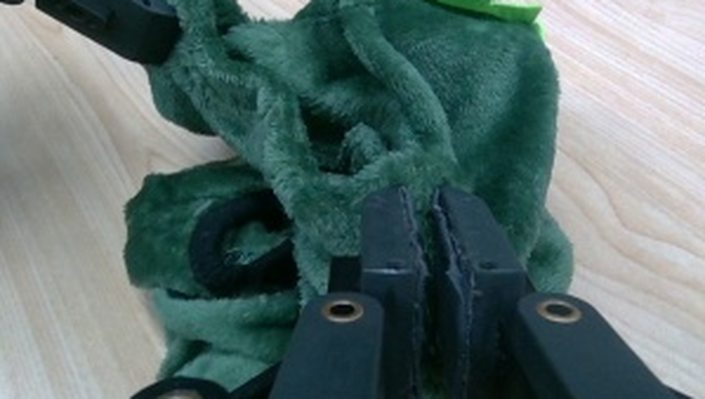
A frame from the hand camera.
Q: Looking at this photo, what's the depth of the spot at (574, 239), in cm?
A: 18.8
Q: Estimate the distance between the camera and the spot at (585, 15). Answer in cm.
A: 25.9
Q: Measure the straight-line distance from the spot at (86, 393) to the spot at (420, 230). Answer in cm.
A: 15.1
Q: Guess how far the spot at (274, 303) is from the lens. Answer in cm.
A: 13.3
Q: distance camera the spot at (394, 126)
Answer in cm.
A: 12.6
